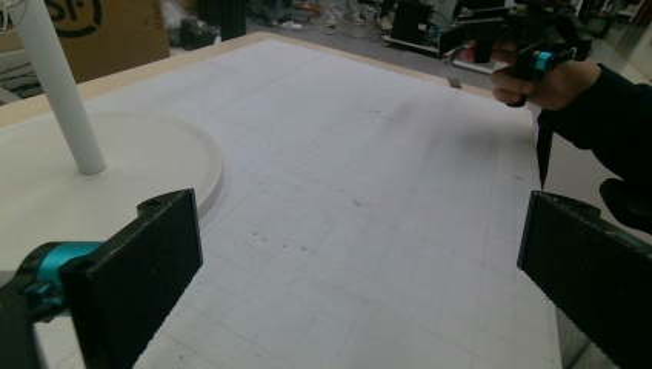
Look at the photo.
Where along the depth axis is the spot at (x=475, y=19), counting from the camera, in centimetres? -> Close to 38.6 centimetres.
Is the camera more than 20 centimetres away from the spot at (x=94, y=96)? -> Yes
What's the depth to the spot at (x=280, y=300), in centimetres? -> About 21.3 centimetres from the camera.
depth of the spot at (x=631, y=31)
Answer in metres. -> Maybe 2.970 metres.
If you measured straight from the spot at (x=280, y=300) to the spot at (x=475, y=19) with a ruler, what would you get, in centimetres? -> Best guess: 37.7 centimetres.
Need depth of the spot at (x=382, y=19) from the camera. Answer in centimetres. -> Approximately 312.8 centimetres.
